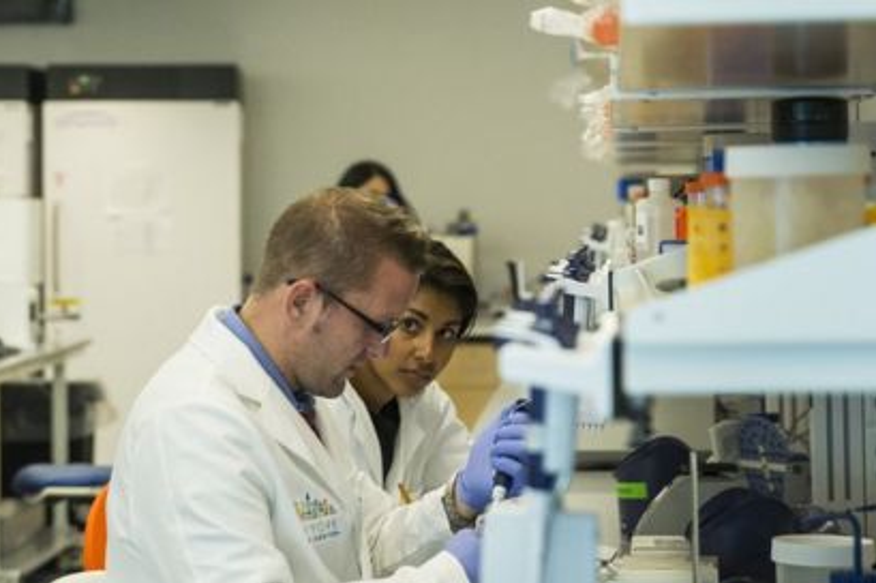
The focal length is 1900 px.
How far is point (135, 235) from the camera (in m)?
8.320
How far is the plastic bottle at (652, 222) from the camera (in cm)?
275.8
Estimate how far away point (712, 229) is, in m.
1.500
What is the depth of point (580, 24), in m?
2.140
